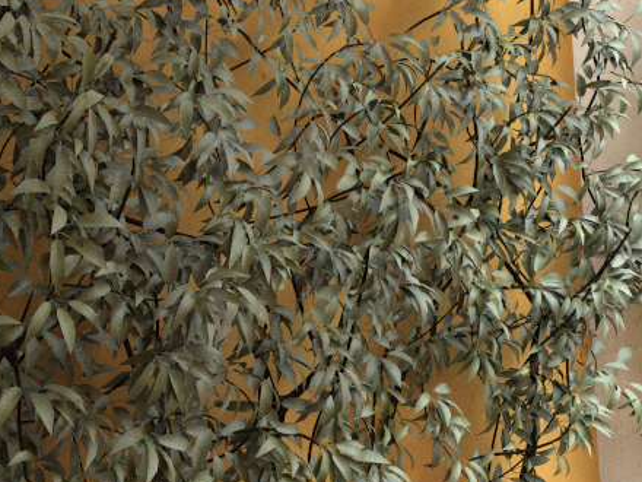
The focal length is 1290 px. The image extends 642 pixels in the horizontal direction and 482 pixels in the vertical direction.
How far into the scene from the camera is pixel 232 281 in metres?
2.40

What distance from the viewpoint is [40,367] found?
2428 mm

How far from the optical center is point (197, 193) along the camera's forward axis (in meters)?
2.88

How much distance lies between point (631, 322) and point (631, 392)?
1.21 feet

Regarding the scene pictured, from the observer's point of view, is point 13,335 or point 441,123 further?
point 441,123

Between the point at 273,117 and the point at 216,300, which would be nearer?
the point at 216,300

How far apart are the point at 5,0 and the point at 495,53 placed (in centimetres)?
137

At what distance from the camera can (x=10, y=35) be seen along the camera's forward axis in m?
2.18

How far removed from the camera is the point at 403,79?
3314 mm

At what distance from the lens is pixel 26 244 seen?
2.28 metres

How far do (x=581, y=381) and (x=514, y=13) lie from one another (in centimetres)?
101

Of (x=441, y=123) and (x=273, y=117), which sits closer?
(x=273, y=117)

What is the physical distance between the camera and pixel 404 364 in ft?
10.6

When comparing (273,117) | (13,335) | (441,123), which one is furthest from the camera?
(441,123)

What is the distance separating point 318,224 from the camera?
2541 millimetres

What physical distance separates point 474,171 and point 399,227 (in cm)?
68

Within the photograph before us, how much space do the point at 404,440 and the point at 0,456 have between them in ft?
4.11

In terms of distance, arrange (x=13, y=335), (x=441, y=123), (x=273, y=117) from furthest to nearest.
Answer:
1. (x=441, y=123)
2. (x=273, y=117)
3. (x=13, y=335)

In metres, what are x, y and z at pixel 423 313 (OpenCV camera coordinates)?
(0.22, 0.15, 2.85)

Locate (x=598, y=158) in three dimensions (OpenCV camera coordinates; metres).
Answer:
(0.79, -0.24, 3.77)

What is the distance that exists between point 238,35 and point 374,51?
1.71 ft

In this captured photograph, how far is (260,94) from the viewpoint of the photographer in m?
2.89

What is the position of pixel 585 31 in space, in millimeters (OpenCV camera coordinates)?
(667, -531, 3314)
